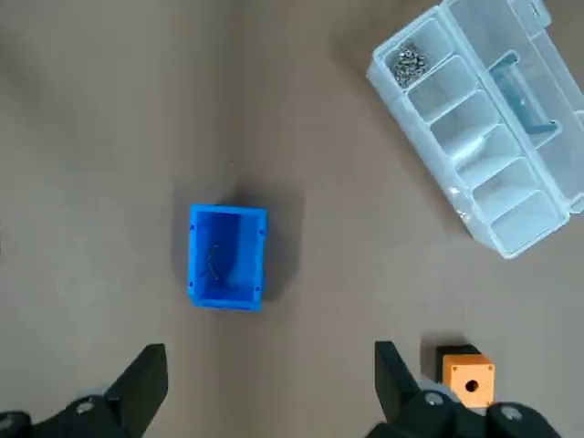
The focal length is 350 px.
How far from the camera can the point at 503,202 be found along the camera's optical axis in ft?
1.72

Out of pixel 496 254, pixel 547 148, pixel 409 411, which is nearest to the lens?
pixel 409 411

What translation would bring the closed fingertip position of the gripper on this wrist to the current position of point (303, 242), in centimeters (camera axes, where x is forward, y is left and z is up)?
(45.3, -2.6, 1.7)

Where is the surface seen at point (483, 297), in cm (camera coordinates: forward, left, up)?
(61.8, -33.4, -13.5)

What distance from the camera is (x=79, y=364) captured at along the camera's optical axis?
25.42 inches

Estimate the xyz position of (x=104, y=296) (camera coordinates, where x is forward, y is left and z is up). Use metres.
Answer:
(0.627, 0.337, -0.135)

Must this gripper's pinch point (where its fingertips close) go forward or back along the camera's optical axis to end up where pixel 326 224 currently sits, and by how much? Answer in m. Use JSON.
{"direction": "forward", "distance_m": 0.448}

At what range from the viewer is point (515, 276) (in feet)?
2.01

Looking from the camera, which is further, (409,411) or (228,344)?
(228,344)

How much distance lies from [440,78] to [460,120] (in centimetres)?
7.7

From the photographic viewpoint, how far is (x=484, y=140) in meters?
0.52

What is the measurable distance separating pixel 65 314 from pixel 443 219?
0.69 metres

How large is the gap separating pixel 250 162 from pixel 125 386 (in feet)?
1.66

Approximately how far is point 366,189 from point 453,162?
14.0 centimetres

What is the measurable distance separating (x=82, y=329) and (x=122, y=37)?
51.1 centimetres

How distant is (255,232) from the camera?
1.986 ft

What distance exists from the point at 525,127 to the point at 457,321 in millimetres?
339

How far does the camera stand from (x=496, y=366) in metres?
0.64

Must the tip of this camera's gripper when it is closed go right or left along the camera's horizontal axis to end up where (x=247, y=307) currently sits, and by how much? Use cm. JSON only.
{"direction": "left", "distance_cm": 6.6}

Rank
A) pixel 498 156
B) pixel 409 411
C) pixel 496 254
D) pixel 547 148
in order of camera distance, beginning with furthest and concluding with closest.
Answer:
pixel 496 254 > pixel 547 148 > pixel 498 156 > pixel 409 411

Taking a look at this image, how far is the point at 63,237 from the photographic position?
0.61 m

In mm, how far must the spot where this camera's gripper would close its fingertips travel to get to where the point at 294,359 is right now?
521

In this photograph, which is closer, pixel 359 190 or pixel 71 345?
pixel 359 190

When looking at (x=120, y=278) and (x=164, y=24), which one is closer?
(x=164, y=24)

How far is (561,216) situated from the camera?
50.1 cm

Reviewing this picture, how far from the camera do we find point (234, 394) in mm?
649

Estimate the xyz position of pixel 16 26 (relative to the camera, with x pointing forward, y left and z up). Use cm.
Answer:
(56.7, 44.4, 31.2)
